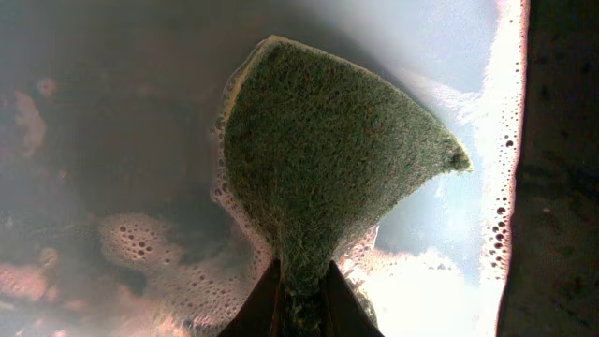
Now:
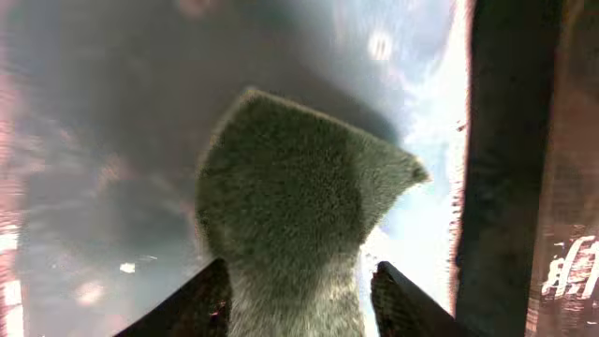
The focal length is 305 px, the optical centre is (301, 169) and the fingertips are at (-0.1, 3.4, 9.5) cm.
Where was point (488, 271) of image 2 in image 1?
[548, 303]
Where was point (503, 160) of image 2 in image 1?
[565, 167]
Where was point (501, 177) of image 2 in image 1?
[562, 188]
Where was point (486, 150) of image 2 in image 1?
[544, 153]
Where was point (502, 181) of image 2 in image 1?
[563, 193]
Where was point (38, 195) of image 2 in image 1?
out of view
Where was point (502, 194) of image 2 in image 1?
[562, 209]
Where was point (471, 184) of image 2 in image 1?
[521, 195]
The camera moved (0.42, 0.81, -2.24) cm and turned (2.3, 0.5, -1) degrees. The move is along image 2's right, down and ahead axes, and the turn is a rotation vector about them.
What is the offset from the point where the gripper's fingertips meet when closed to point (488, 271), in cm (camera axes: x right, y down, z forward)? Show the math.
In image 1: (548, 303)
Lens distortion: small
Corrected for the turn = (548, 303) rotated by (-2.3, -0.5, 1) degrees = (546, 321)
Disparity in x = 546 - 488 = 58 px
Pixels from centre = 546 - 301 = 245 px
Depth = (focal length * move right - pixels from centre * move ahead) / disparity = (305 * 0.42 - 245 * (-2.24)) / 58 = (128.1 - (-548.8)) / 58 = 676.9 / 58 = 11.7 cm
Right of the camera = (x - centre x) * depth / focal length = (488 - 301) * 11.7 / 305 = 7.2 cm
Down from the camera = (y - centre y) * depth / focal length = (271 - 169) * 11.7 / 305 = 3.9 cm
From the fingertips = (right, down, depth) - fingertips = (7.2, 3.9, 11.7) - (-0.1, 3.4, 9.5) = (7.3, 0.5, 2.2) cm
Between the fingers? no
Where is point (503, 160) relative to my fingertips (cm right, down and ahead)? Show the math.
In image 1: (565, 167)
Lens distortion: small
Corrected for the turn = (565, 167) rotated by (-2.3, -0.5, 1) degrees = (560, 184)
Disparity in x = 560 - 503 = 57 px
Pixels from centre = 560 - 301 = 259 px
Depth = (focal length * move right - pixels from centre * move ahead) / disparity = (305 * 0.42 - 259 * (-2.24)) / 57 = (128.1 - (-580.16)) / 57 = 708.26 / 57 = 12.4 cm
Right of the camera = (x - centre x) * depth / focal length = (503 - 301) * 12.4 / 305 = 8.2 cm
Down from the camera = (y - centre y) * depth / focal length = (160 - 169) * 12.4 / 305 = -0.4 cm
From the fingertips = (right, down, depth) - fingertips = (8.2, -0.4, 12.4) - (-0.1, 3.4, 9.5) = (8.3, -3.8, 2.9) cm
Between the fingers? no
